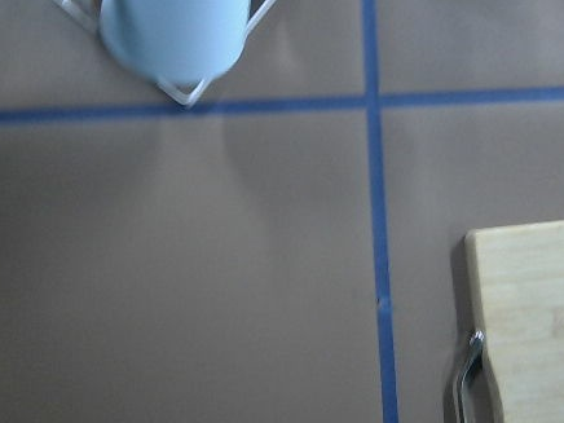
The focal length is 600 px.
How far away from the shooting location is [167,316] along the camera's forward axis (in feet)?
1.284

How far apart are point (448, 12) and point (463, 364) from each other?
23.7cm

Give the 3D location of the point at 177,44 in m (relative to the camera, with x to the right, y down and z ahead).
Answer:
(-0.049, -0.078, 0.281)

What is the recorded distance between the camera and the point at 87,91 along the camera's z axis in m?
0.399

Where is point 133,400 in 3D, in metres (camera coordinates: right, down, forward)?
(-0.095, 0.121, 0.387)

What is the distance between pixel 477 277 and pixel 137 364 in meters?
0.227

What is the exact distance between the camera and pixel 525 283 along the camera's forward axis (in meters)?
0.388

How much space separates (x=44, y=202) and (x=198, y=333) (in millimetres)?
131

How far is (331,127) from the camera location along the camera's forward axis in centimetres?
40.2

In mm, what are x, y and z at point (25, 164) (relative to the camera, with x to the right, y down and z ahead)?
(-167, -30, 394)

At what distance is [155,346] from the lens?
39.0 cm

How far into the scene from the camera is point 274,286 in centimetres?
39.5

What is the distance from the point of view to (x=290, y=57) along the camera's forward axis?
404 mm

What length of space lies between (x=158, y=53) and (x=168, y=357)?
0.653 feet

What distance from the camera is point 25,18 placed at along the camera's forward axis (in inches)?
15.76

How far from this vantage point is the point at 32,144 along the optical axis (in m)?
0.395

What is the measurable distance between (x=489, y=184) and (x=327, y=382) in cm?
17.0

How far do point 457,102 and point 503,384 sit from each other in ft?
0.615
